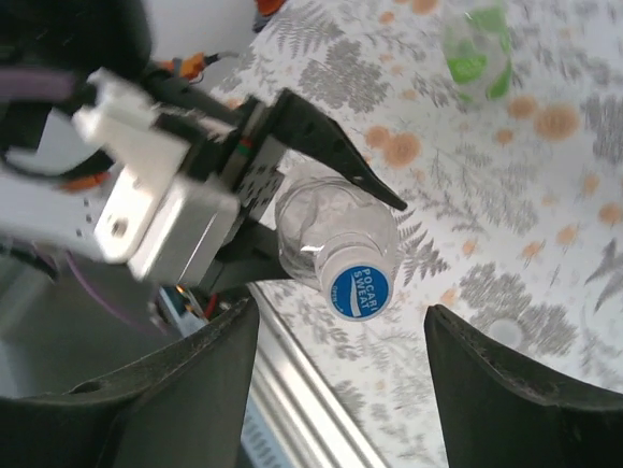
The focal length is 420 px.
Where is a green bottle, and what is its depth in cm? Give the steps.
Position in the image: (478, 48)
Edge pixels: (446, 62), (510, 47)
Span in pixels = sqrt((510 - 446)^2 + (62 - 47)^2) = 66 px
Physical span: about 6.4 cm
Depth = focal length * physical span / span in pixels = 420 * 6.4 / 66 = 40.7 cm
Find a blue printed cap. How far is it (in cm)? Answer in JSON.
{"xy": [360, 291], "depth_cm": 17.5}
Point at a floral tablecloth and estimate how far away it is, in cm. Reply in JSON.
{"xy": [602, 215], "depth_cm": 40.7}
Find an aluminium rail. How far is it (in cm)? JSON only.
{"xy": [322, 420], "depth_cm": 47.5}
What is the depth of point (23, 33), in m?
0.17
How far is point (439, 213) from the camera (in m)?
0.48
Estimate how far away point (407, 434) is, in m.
0.43
